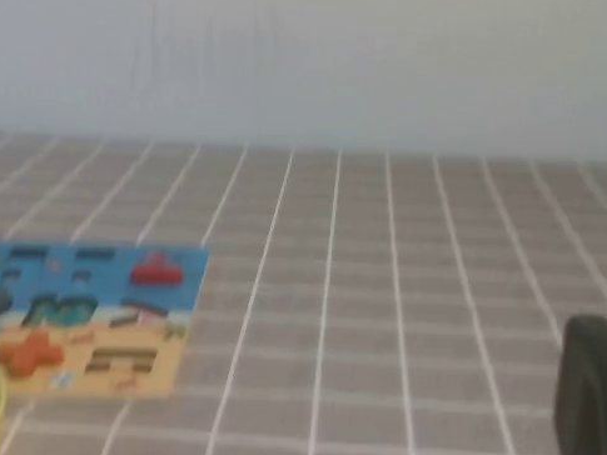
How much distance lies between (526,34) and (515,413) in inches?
16.99

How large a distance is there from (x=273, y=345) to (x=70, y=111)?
44.0 cm

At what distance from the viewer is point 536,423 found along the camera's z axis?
380 mm

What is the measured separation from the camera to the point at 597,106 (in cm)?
72.8

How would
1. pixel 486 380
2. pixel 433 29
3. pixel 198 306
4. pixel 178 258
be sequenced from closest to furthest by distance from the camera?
pixel 486 380, pixel 198 306, pixel 178 258, pixel 433 29

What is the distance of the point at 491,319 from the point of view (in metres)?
0.472

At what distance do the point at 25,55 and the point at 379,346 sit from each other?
0.503 metres

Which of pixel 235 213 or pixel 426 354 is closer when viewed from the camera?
pixel 426 354

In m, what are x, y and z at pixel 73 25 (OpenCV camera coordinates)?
(-0.220, -0.194, 0.735)

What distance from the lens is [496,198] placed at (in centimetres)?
66.0

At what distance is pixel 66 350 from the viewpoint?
42.7 cm

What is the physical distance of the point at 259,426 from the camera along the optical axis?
0.374m

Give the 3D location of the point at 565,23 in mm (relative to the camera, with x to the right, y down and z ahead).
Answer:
(242, -190, 697)

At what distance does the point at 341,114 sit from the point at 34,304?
381 mm

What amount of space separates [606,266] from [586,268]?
0.62 inches

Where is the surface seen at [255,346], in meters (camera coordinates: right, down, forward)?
(-0.028, 0.069, 0.440)

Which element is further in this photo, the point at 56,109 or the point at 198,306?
the point at 56,109

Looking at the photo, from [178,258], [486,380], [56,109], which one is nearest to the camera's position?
[486,380]

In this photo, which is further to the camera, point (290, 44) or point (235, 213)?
point (290, 44)

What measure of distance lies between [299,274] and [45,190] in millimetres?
261

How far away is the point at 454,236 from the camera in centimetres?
58.4

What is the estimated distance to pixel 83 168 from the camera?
27.88 inches

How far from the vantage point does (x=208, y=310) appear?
0.476 meters
